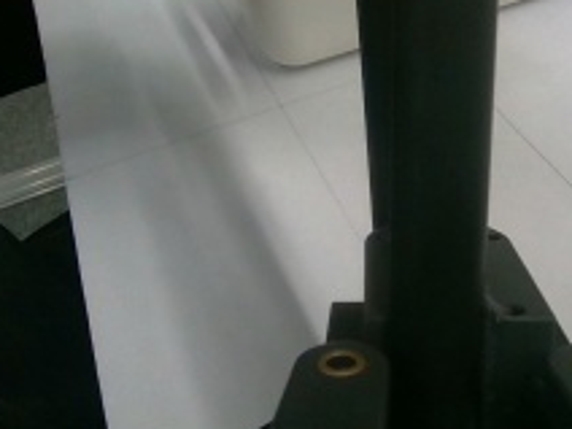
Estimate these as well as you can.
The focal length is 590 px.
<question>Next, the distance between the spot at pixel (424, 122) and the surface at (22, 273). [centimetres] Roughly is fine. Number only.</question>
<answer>24</answer>
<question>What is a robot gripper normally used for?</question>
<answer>Grasping and moving objects.</answer>
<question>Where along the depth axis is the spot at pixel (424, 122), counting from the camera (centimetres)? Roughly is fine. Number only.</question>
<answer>7</answer>
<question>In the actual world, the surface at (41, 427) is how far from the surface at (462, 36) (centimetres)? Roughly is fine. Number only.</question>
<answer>20</answer>
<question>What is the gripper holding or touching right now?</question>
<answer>No object can be seen held or touched by the gripper in this view.</answer>
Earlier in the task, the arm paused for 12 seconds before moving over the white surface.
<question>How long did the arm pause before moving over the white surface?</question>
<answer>12 seconds.</answer>
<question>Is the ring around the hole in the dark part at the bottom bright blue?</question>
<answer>No, it's brass-coloured.</answer>
